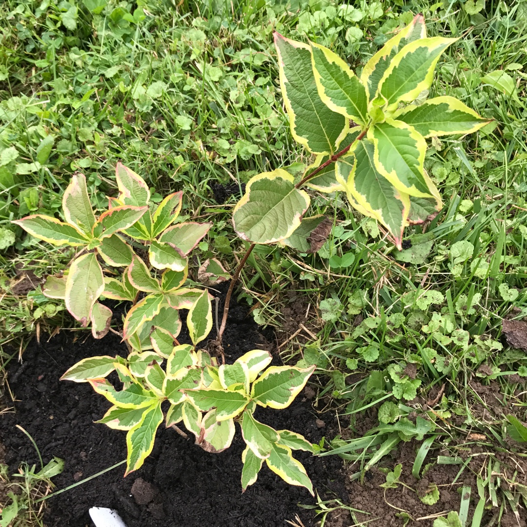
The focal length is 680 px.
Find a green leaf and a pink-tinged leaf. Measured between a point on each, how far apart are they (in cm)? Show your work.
Green leaf: at (306, 100), depth: about 49.1 cm
Pink-tinged leaf: at (52, 230), depth: about 52.5 cm
Difference in the image plane: about 21.5 cm
Depth difference = 52.5 - 49.1 = 3.4 cm
Distance = sqrt(difference in the image plane^2 + depth difference^2) = sqrt(21.5^2 + 3.4^2) = 21.8 cm
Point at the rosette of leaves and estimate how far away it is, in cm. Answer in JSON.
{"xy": [203, 405], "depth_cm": 50.1}
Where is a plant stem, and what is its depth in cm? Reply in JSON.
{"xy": [231, 292], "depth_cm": 62.6}
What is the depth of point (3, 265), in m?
0.717
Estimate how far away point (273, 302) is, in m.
0.681
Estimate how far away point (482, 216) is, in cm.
67.9
